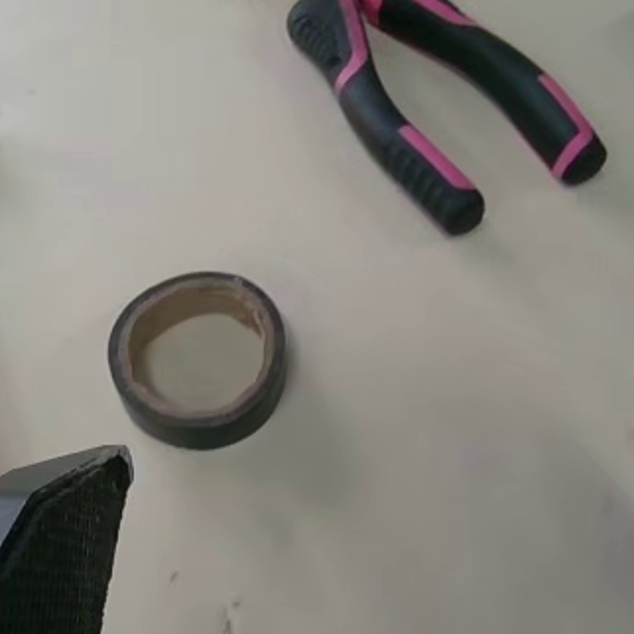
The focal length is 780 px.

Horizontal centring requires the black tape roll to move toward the right.
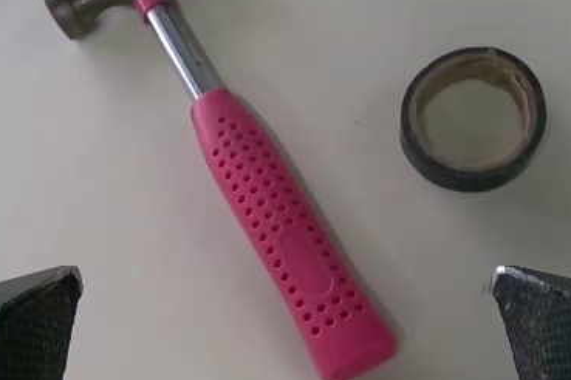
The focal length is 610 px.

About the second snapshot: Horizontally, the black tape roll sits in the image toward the right.
